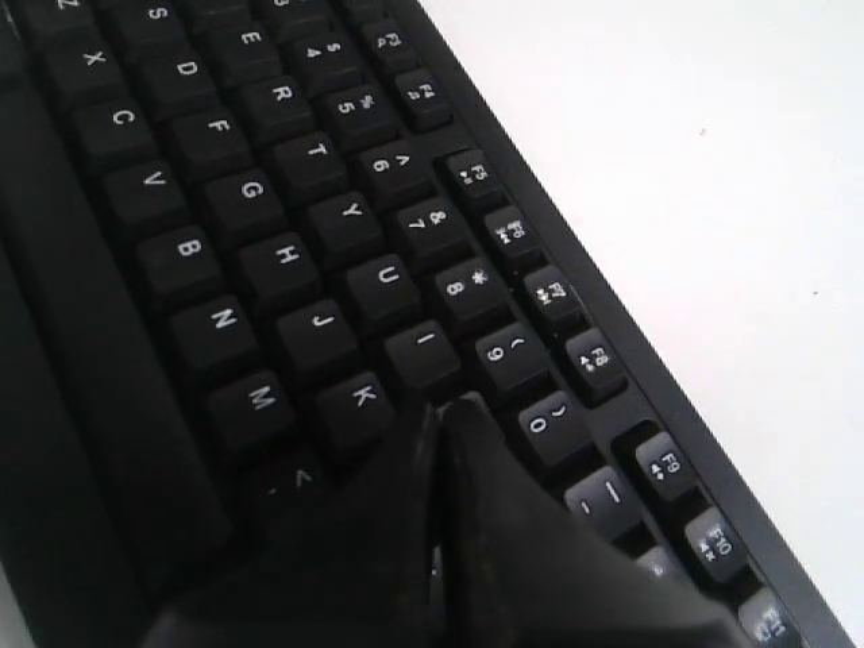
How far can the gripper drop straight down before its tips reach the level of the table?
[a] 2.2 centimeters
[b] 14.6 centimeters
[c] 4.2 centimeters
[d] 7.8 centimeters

c

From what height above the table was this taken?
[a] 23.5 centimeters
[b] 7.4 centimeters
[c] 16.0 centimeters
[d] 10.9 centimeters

c

